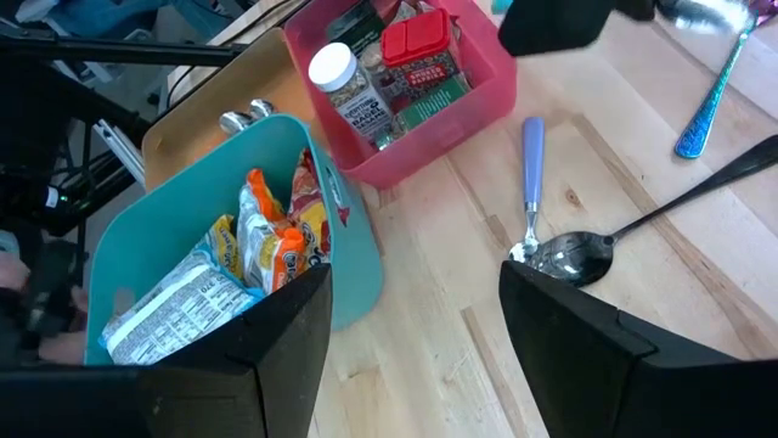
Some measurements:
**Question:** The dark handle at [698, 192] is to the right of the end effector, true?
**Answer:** yes

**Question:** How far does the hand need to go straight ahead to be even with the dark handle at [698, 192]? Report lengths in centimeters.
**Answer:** approximately 18.8 centimeters

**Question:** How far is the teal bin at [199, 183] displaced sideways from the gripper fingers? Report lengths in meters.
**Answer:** left 0.201 meters

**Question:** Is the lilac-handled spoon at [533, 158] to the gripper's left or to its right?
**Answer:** right

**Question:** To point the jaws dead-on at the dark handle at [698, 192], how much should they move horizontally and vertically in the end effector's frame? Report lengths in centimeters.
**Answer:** right 22.3 centimeters; down 3.1 centimeters

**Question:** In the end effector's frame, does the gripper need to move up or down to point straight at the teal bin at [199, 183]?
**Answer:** down

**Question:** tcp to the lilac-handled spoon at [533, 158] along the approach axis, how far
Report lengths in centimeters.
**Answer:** approximately 25.5 centimeters

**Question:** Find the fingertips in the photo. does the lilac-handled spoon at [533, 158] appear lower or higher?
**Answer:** higher

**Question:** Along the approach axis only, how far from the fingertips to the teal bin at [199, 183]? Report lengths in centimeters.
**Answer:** approximately 29.3 centimeters

